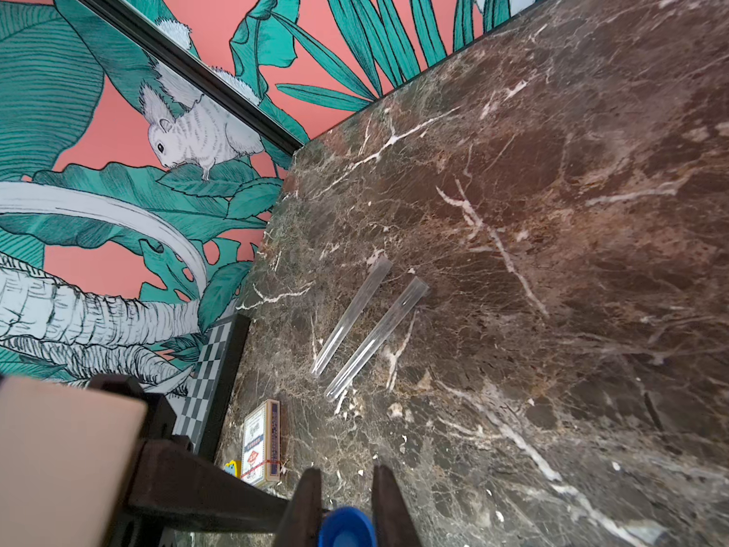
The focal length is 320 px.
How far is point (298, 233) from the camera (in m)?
0.544
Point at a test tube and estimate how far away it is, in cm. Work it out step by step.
Location: (383, 266)
Opposite edges: (311, 374), (387, 258)
Size in pixels = √((387 − 311)² + (374 − 258)²) = 139 px
Actual size ≈ 14.6 cm
Depth = focal length × actual size ÷ size in pixels = 320 × 14.6 ÷ 139 = 33.6 cm
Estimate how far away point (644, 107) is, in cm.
20.3
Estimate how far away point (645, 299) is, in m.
0.171
